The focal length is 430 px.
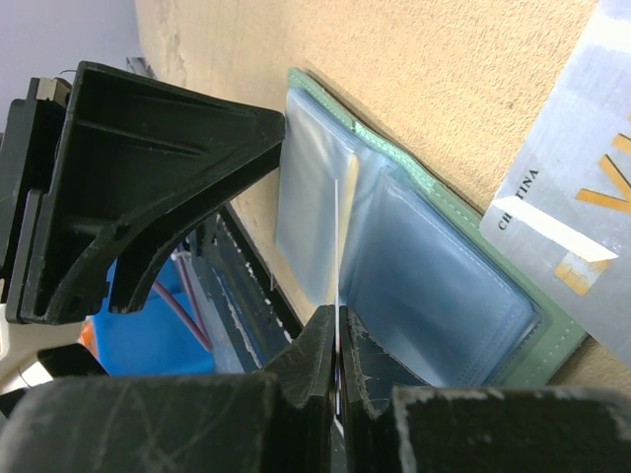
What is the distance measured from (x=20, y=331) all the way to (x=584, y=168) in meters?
0.223

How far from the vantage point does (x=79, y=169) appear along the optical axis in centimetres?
17.4

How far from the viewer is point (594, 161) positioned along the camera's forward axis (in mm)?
87

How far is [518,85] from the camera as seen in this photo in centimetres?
10.2

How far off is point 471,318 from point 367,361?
0.044m

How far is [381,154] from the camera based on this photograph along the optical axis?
0.490 feet

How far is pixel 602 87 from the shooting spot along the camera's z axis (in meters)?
0.084

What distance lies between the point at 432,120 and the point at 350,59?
5.1 centimetres

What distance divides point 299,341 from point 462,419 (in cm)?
7.6

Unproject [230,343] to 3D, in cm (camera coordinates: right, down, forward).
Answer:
(-7.9, 10.1, 40.7)

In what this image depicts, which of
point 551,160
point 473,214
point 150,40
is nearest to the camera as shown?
point 551,160

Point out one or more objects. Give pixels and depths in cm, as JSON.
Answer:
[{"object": "silver VIP card", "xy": [628, 187], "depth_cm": 8.2}, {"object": "thin credit card", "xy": [337, 232], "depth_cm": 17.2}, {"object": "card holder", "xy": [549, 345], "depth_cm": 10.2}]

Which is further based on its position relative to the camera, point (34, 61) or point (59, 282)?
point (34, 61)

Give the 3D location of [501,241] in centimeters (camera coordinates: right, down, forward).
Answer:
(4.7, 0.1, 10.5)

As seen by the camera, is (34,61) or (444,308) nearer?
(444,308)

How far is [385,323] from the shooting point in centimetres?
15.8

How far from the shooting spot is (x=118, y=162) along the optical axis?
7.10 inches

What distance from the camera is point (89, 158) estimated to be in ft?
0.578
